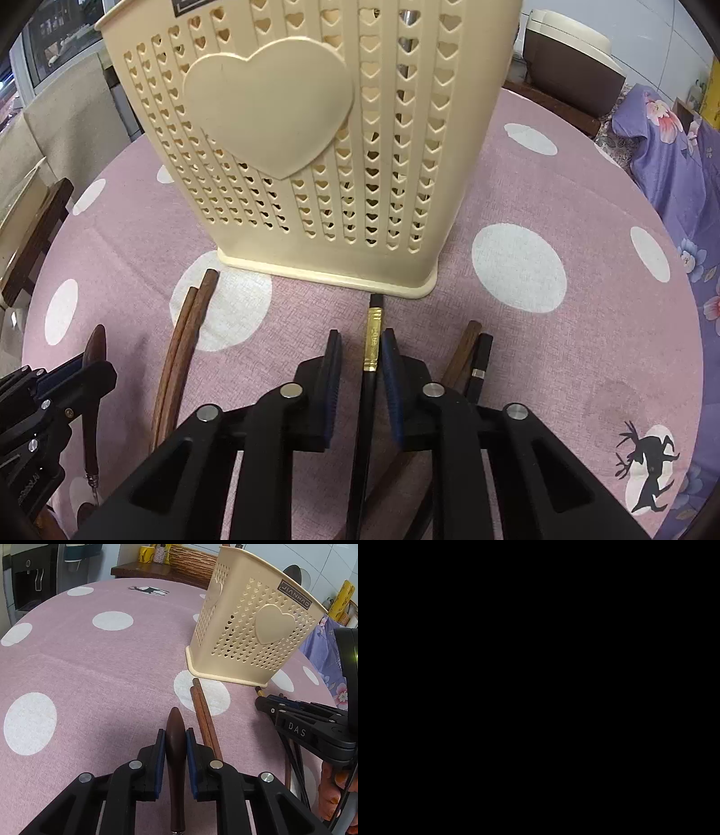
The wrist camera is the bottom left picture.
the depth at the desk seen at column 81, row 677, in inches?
6.2 inches.
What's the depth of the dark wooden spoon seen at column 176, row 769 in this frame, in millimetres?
Roughly 103 millimetres.
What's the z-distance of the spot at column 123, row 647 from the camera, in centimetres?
20.5 centimetres, roughly.
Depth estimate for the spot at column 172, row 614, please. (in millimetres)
Somewhere near 306 millimetres.
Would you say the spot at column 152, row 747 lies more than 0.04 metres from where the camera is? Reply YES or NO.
YES.
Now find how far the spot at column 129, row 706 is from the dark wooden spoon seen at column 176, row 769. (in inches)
Estimated: 3.1 inches.
